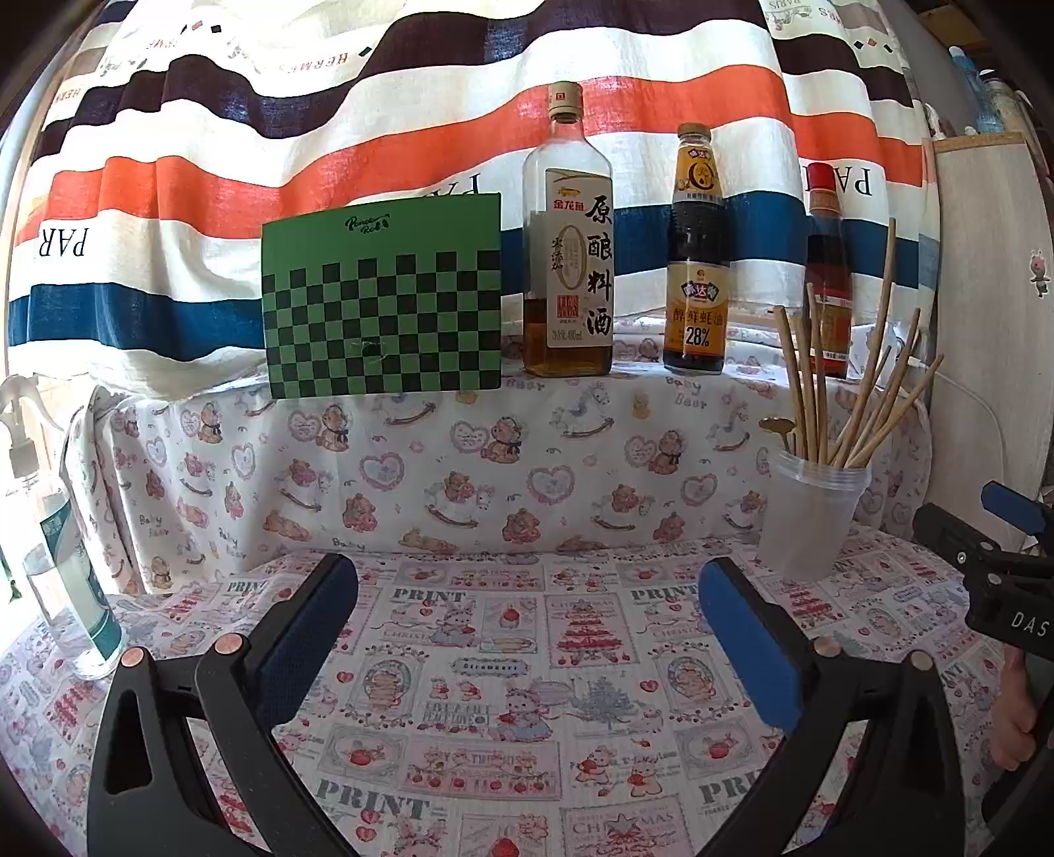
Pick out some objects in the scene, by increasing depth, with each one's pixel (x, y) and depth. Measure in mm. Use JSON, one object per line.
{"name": "wooden chopstick", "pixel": [810, 450], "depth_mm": 236}
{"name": "green checkered box", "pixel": [404, 295], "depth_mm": 240}
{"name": "gold metal spoon", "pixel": [782, 426], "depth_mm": 242}
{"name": "translucent plastic cup", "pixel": [811, 507], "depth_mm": 245}
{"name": "clear glass liquor bottle", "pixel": [566, 147], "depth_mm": 253}
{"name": "dark sauce bottle", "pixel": [699, 279], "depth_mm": 305}

